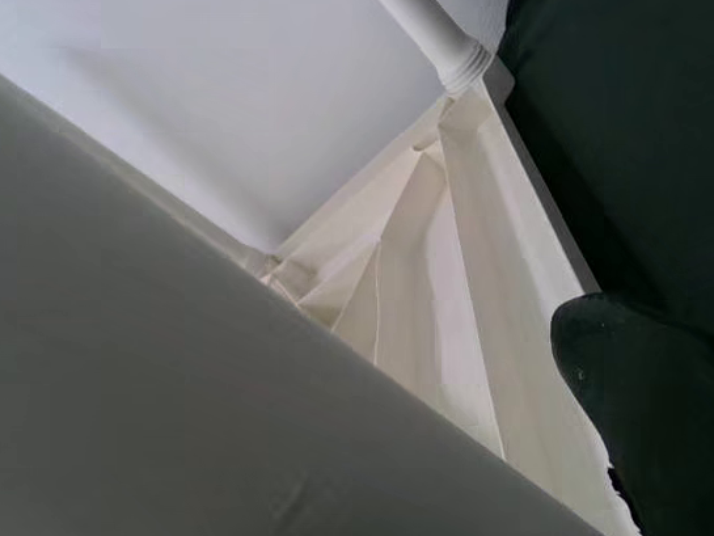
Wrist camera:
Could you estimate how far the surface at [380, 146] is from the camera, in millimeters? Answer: Somewhere near 580 mm.
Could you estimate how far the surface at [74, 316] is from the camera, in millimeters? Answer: Somewhere near 83 mm.
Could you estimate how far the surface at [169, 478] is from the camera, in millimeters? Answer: Somewhere near 76 mm.
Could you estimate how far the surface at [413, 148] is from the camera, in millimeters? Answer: Somewhere near 598 mm.
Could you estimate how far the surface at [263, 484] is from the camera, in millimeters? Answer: Somewhere near 83 mm.
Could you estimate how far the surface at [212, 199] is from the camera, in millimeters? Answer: Somewhere near 651 mm.
